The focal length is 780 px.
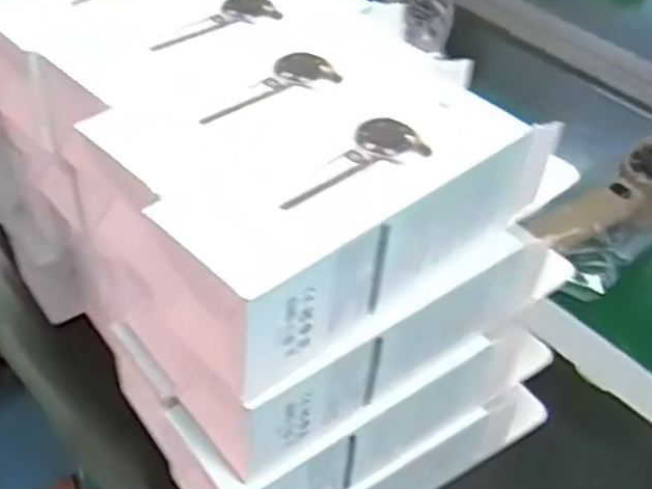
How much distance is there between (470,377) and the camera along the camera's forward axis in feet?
1.364

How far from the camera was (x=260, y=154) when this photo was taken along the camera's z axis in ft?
1.032

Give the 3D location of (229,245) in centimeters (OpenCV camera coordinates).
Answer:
(-3.4, 0.0, 27.4)

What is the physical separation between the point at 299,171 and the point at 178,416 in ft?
0.445

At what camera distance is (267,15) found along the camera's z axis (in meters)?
0.399

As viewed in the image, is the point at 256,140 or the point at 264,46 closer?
the point at 256,140

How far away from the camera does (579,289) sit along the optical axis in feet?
2.000

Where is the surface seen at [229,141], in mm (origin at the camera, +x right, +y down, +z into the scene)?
(-39, -42, 318)

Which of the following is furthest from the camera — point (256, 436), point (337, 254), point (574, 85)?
point (574, 85)

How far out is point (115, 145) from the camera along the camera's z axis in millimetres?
307

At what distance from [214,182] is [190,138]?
0.028 meters

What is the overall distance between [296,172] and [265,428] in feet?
0.341

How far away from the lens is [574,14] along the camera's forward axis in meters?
1.197

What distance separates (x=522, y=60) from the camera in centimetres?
117.7

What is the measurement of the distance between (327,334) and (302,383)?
0.023 m

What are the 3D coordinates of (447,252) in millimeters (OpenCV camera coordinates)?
(54, 4, 347)

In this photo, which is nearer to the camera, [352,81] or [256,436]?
[256,436]

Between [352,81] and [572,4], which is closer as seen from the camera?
[352,81]

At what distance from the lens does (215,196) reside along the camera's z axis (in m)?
0.292

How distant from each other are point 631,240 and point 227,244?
469 mm

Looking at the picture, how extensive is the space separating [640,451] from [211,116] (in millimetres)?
371

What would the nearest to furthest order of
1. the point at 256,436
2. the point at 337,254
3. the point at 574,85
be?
the point at 337,254 → the point at 256,436 → the point at 574,85

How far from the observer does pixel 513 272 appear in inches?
15.29
